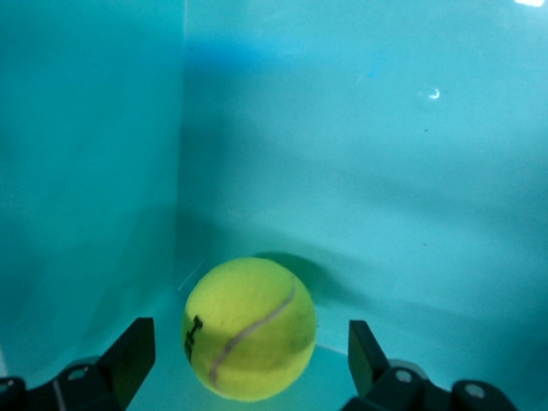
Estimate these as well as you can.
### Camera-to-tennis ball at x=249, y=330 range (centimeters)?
14.4

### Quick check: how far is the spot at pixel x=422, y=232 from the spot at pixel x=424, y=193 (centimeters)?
2.0

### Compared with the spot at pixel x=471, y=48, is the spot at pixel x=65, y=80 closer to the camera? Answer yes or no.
yes

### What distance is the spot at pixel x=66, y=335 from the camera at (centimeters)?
13.8

